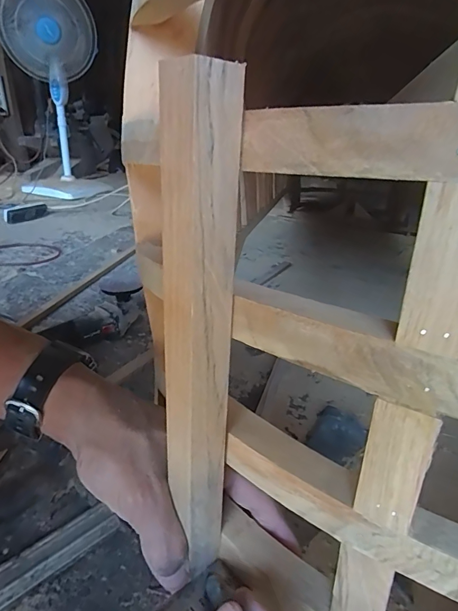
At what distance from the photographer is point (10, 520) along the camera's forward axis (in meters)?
0.467

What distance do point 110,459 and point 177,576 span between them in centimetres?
7.7

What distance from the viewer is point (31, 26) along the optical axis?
1803 mm

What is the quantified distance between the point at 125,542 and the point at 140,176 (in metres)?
0.407

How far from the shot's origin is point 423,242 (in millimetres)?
126

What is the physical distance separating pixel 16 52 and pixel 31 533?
7.209ft

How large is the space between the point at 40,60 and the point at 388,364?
7.573 ft

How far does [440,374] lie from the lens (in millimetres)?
133

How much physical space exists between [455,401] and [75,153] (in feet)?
8.872

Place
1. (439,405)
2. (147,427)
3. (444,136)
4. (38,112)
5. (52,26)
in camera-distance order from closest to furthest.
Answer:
(444,136) → (439,405) → (147,427) → (52,26) → (38,112)

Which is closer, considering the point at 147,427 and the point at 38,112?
the point at 147,427

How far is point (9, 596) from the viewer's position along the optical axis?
1.226ft

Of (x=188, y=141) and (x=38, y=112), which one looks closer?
(x=188, y=141)

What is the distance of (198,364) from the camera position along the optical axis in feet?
0.589

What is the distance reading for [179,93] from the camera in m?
0.137

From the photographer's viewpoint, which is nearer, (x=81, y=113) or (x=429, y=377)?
(x=429, y=377)

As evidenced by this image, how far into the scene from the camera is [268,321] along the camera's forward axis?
17.0cm

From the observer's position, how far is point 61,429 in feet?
0.803

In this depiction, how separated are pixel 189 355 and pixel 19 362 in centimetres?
13.1

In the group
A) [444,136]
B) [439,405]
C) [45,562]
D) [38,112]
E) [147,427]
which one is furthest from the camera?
[38,112]

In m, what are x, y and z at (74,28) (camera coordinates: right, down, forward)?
(-0.704, -1.264, 1.797)

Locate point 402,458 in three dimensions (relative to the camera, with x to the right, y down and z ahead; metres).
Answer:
(0.066, 0.058, 0.149)

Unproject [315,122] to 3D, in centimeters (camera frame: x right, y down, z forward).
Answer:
(3.0, -6.2, 13.4)
